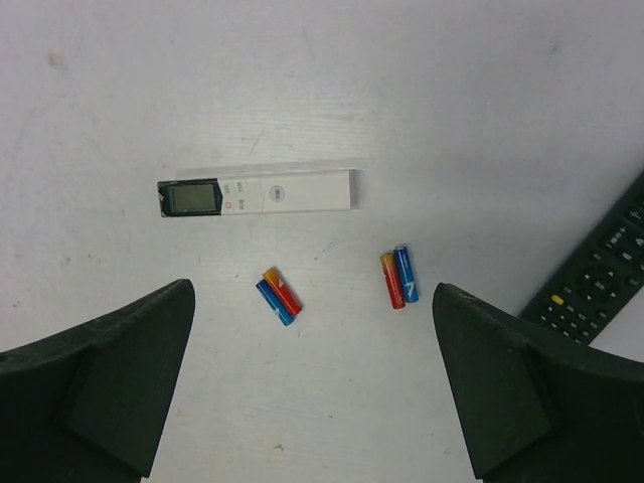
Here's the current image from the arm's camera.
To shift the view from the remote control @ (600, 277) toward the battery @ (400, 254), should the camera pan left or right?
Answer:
left
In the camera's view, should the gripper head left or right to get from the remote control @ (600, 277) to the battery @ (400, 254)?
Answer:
left
